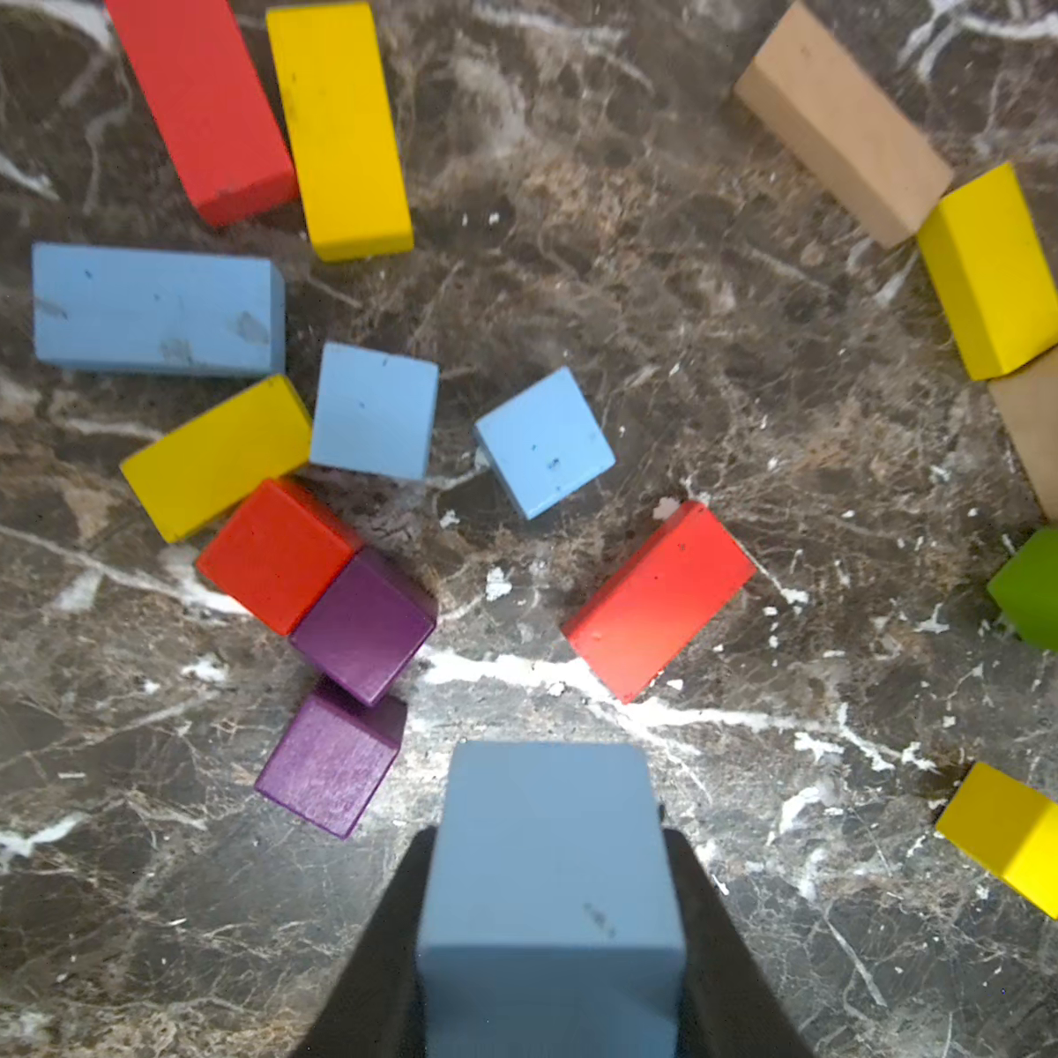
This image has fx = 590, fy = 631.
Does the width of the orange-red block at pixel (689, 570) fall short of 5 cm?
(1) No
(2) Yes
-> (2)
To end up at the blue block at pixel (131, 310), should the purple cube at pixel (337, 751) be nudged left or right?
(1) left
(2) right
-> (1)
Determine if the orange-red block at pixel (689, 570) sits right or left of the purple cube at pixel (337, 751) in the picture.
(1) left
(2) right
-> (2)
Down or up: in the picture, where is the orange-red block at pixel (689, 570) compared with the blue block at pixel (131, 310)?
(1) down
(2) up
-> (1)
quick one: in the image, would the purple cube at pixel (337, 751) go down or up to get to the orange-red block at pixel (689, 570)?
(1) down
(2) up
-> (2)
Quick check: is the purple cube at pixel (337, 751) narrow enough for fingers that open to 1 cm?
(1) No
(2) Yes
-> (1)
